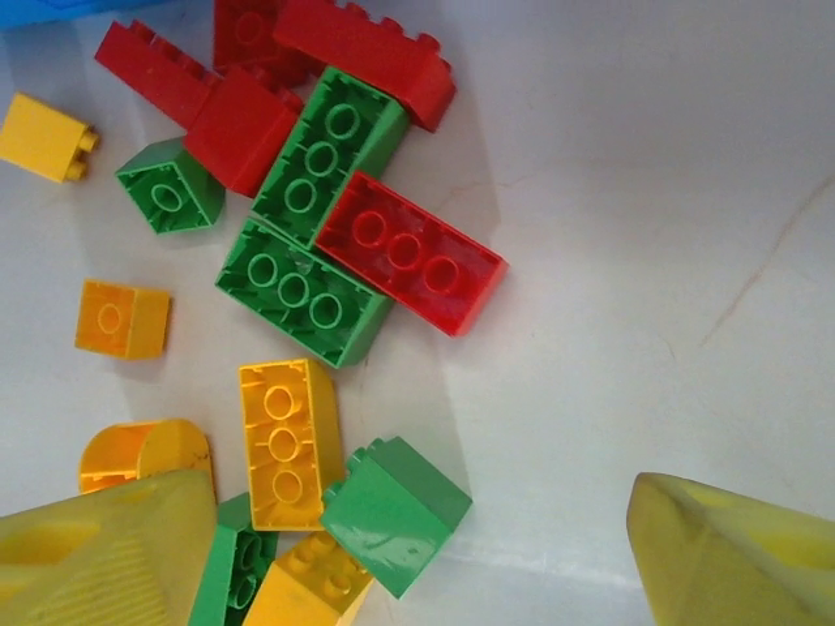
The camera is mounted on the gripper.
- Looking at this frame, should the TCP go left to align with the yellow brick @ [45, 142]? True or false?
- true
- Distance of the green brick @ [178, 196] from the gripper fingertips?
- 0.179 meters
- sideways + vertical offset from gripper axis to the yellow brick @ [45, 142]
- left 0.178 meters and up 0.036 meters
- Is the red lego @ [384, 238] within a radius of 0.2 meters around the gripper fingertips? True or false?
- true
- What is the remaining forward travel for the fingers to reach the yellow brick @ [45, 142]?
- 0.179 meters
